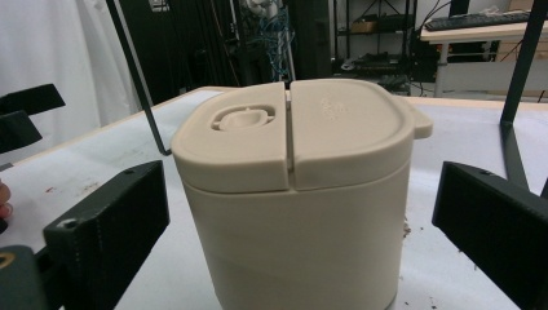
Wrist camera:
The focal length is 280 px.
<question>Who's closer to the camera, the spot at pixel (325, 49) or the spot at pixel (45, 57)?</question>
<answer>The spot at pixel (45, 57)</answer>
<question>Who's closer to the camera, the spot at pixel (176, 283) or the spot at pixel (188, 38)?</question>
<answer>The spot at pixel (176, 283)</answer>
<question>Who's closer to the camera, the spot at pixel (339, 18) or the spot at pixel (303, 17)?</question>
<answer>The spot at pixel (303, 17)</answer>
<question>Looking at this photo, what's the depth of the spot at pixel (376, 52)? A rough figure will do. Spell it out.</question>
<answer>Ten feet</answer>
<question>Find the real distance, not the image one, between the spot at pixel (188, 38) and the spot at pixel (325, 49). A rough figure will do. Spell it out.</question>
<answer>Four feet</answer>
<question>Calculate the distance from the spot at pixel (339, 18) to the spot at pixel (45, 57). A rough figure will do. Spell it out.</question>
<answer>Nine feet</answer>
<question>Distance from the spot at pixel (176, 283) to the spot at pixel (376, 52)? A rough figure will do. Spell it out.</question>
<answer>Eleven feet</answer>
